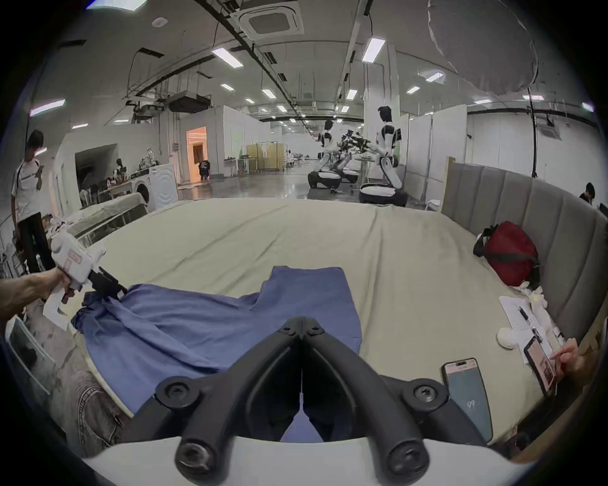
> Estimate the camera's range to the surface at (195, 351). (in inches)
Roughly 8.3 in.
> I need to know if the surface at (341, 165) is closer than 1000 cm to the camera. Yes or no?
yes
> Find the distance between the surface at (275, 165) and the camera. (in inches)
Estimated at 284.5 in.
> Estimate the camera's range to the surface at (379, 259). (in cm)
It's about 46.6 cm away.
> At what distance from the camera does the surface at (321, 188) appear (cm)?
385.8 cm, roughly.
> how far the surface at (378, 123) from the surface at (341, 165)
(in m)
approx 2.101 m
